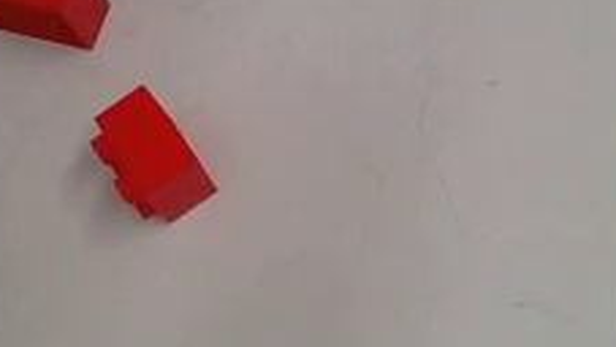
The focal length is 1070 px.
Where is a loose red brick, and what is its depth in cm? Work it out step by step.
Pixel: (156, 153)
Opposite edges: (111, 104), (183, 212)
Size in the image = √((183 - 111)² + (212 - 104)²) = 130 px
Physical size ≈ 4.1 cm
Distance = focal length × physical size / size in the image = 1070 × 4.1 / 130 = 33.7 cm
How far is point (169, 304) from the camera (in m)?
0.331
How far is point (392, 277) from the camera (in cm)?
31.9
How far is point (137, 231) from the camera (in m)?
0.344
